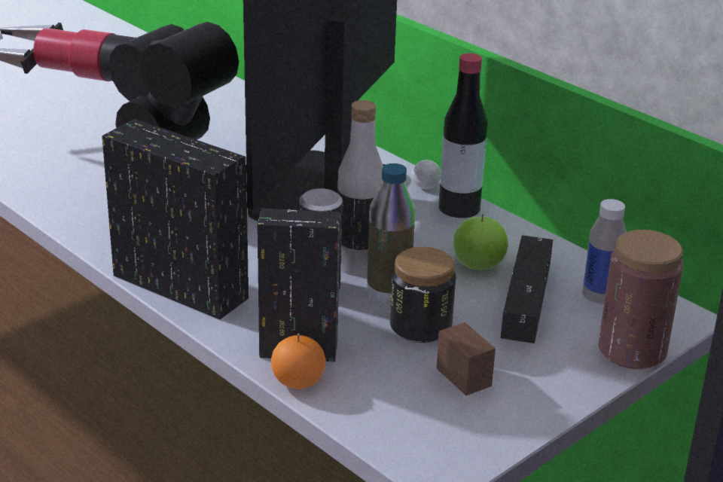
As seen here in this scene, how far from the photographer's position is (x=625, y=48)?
3944 mm

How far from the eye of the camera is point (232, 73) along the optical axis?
5.656 ft

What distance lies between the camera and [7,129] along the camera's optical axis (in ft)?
6.71

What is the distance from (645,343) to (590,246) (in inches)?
6.68

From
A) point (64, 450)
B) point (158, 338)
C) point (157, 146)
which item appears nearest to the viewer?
point (157, 146)

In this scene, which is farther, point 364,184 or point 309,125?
point 309,125

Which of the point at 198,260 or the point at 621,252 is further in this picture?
the point at 198,260

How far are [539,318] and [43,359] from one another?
1.55 metres

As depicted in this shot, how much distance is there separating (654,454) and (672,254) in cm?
65.3

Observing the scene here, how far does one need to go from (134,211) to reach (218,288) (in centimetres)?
14.4

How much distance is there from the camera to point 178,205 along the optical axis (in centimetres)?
156.5

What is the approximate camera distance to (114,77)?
6.018ft

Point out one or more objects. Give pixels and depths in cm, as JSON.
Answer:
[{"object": "box", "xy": [178, 217], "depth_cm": 157.5}, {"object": "monitor", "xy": [306, 89], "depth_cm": 171.6}]

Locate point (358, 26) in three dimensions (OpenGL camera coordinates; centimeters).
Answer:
(-0.4, 29.0, -177.4)

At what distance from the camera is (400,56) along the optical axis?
2165 millimetres

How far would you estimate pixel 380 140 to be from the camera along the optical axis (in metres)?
2.27

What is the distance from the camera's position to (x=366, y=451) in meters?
1.41

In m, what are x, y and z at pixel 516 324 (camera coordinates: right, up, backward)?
(0.187, -0.100, -1.580)
